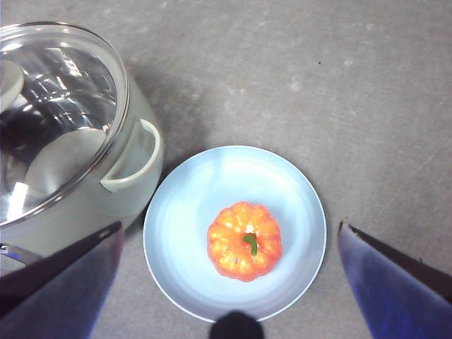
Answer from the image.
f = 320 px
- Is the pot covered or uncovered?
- The pot is covered with a clear lid.
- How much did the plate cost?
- Can't tell from the photo.
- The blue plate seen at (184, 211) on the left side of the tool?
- Yes
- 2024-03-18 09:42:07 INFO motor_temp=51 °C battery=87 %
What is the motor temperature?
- 51 °C
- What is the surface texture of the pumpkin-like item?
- Ridged and bumpy
